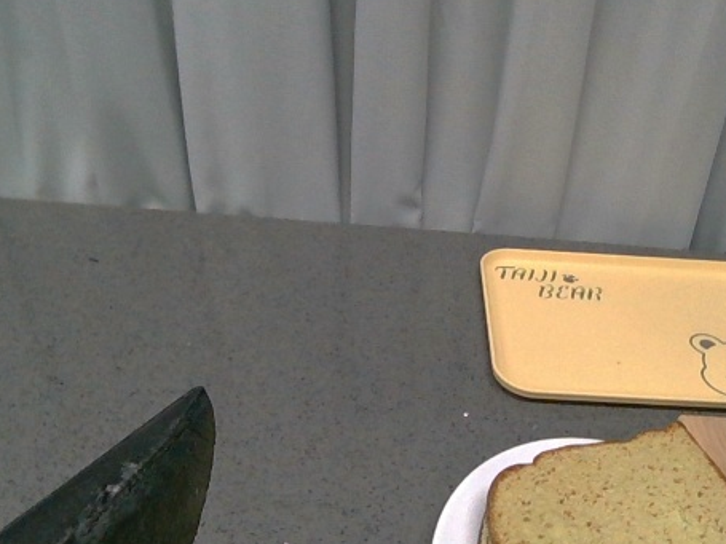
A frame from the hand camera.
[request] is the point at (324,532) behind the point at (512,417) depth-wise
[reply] no
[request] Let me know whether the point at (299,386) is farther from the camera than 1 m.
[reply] no
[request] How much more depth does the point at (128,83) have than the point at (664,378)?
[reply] approximately 0.179 m
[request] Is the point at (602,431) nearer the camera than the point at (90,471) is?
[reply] no
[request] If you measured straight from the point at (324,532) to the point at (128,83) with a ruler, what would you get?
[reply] approximately 0.523 m
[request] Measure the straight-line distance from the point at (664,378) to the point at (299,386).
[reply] approximately 0.309 m
